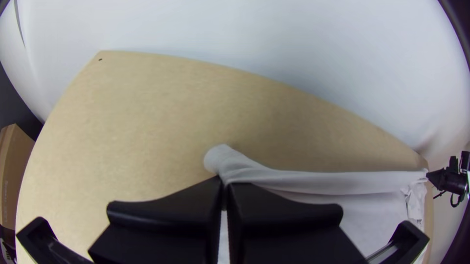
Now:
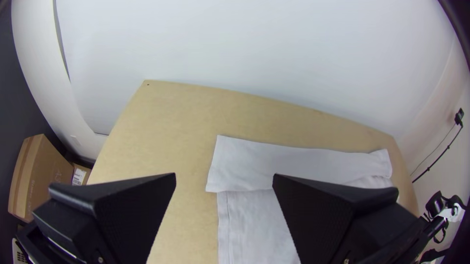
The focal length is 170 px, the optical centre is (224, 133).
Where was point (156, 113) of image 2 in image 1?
[90, 128]
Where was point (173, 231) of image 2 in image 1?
out of view
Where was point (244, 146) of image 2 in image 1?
hidden
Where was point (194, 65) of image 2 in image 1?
[185, 16]
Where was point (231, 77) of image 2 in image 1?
[263, 45]
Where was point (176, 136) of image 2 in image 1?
hidden
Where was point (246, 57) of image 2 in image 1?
[303, 9]
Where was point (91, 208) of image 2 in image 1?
on the gripper
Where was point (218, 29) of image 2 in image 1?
out of view
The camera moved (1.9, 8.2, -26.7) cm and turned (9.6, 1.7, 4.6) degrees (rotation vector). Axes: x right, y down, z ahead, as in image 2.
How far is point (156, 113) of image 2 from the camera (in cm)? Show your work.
Same point in image 1: (90, 128)
Lens distortion: too large to triangulate
Depth ≈ 40.8 cm
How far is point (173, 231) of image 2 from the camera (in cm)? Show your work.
Same point in image 1: out of view, so can't triangulate
Depth ≈ 24.3 cm
